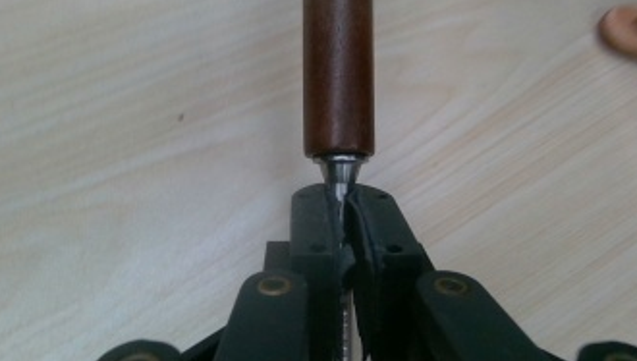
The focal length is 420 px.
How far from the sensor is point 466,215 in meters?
0.158

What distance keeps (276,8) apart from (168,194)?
0.296ft

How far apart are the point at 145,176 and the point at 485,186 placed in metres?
0.126

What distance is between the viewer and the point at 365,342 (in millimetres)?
83

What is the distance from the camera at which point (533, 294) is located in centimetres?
15.2

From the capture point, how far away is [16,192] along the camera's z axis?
13.6cm

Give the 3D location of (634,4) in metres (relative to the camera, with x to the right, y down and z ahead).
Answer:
(0.151, -0.084, 0.209)

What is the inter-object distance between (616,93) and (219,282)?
0.609ft

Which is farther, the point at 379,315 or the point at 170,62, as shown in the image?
the point at 170,62

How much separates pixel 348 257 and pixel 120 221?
87 millimetres

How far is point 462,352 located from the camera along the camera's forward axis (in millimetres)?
58

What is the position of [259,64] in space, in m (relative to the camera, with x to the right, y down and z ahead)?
(-0.023, -0.046, 0.166)

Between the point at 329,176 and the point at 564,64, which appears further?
the point at 564,64

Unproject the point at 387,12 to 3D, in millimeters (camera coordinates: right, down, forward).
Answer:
(29, -73, 185)

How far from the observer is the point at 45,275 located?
0.129 meters

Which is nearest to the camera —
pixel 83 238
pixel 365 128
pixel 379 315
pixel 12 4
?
pixel 379 315

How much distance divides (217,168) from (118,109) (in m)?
0.043

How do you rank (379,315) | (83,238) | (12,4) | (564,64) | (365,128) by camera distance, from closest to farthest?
1. (379,315)
2. (365,128)
3. (83,238)
4. (12,4)
5. (564,64)

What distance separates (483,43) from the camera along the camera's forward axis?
0.613 feet

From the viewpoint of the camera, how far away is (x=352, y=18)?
3.79 inches

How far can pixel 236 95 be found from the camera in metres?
0.160

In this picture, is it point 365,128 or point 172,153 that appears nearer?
point 365,128

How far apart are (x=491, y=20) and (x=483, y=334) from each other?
0.556 feet
